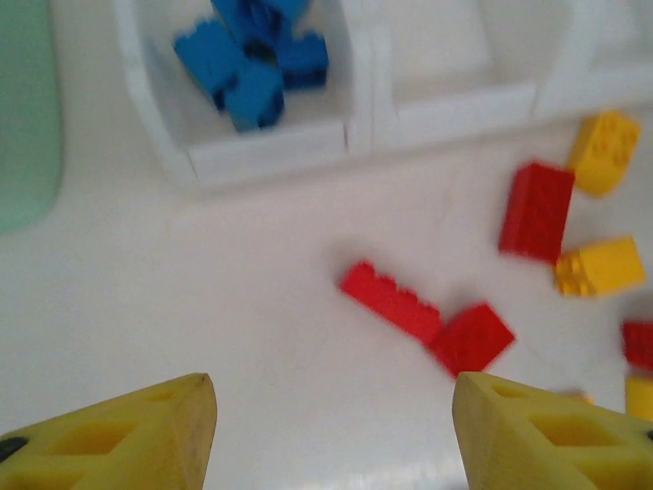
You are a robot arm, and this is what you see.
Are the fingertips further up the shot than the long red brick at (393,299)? no
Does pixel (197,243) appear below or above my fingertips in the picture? above
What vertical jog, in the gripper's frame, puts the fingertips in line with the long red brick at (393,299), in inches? down: 2.4 inches
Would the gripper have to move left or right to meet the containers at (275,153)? left
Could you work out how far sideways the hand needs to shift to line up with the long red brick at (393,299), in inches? right: 1.4 inches
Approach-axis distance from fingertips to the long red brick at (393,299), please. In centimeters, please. 13.2 centimeters
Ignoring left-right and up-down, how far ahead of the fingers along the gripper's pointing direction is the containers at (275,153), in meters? 0.163 meters
